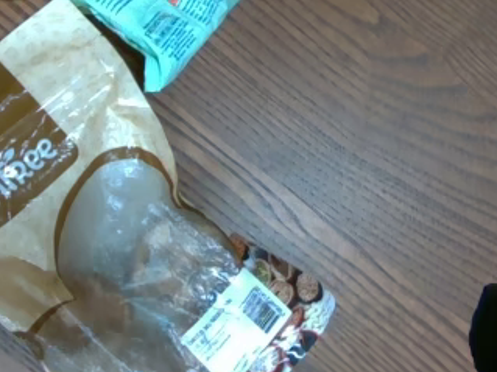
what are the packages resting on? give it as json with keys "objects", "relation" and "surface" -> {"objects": "packages", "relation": "on", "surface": "brown wood-grain surface"}
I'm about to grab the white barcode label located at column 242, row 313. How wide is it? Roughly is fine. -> 5 centimetres
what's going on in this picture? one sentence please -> a brown and tan plastic package with a clear window and a teal packet are lying on a wood-grain surface, with a bit of something black at the right edge.
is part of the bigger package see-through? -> yes, it has a clear section you can see into.
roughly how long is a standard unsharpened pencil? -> a standard new pencil is about 19 cm long, or roughly 7.5 inches.
